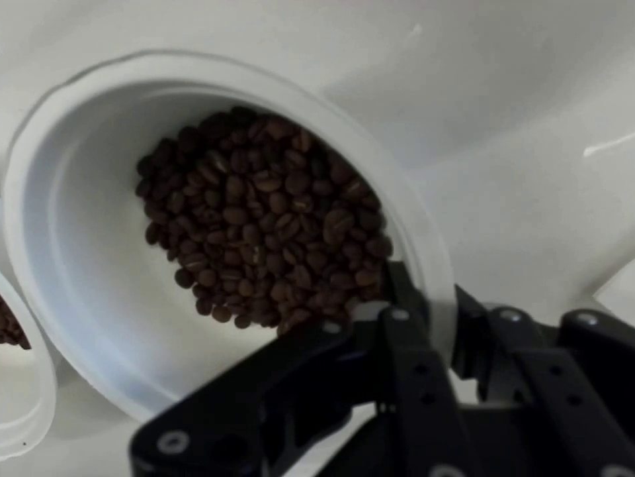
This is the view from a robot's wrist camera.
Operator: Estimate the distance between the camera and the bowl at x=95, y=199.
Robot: around 19.2 centimeters
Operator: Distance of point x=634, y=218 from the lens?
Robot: around 16.7 centimeters
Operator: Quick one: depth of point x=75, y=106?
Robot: around 15.1 centimeters
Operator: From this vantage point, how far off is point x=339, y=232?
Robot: around 18.4 centimeters
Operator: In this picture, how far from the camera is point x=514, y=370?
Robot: around 9.8 centimeters
